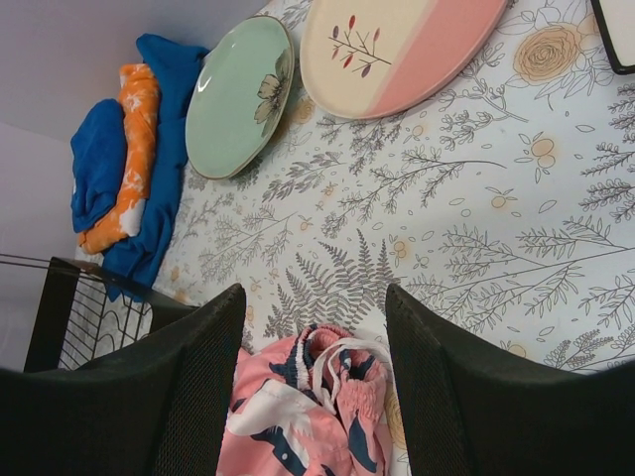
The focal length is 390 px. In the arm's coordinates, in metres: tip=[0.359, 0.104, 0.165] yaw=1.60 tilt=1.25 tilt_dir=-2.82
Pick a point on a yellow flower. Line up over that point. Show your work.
Yellow flower: pixel (548, 52)
Spot straight below the gripper: (466, 316)
Gap right in the image ≈ 0.074 m
Gap up in the image ≈ 0.167 m
Image right, in the arm's axes = (cos(yaw), sin(yaw)) = (cos(1.60), sin(1.60)) = (-0.029, 1.000)
Image up, in the arm's axes = (-sin(yaw), cos(yaw)) = (-1.000, -0.029)
Move = gap right × image right + gap up × image up = 0.074 × (-0.029, 1.000) + 0.167 × (-1.000, -0.029) = (-0.169, 0.069) m
Target = tip + move = (0.359, 0.104) + (-0.169, 0.069) = (0.190, 0.173) m
Length of the move = √((-0.169)² + 0.069²) = 0.183 m
Lined up to begin with (within 0.02 m)? 0.183 ≥ 0.02, so no
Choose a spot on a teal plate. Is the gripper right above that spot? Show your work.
Teal plate: pixel (243, 84)
Spot straight below the gripper: (466, 316)
Gap right in the image ≈ -0.235 m
Gap up in the image ≈ 0.288 m
Image right, in the arm's axes = (cos(yaw), sin(yaw)) = (cos(1.60), sin(1.60)) = (-0.029, 1.000)
Image up, in the arm's axes = (-sin(yaw), cos(yaw)) = (-1.000, -0.029)
Move = gap right × image right + gap up × image up = -0.235 × (-0.029, 1.000) + 0.288 × (-1.000, -0.029) = (-0.281, -0.243) m
Target = tip + move = (0.359, 0.104) + (-0.281, -0.243) = (0.078, -0.139) m
Length of the move = √((-0.281)² + (-0.243)²) = 0.371 m
Lined up (within 0.02 m)? 0.371 ≥ 0.02, so no
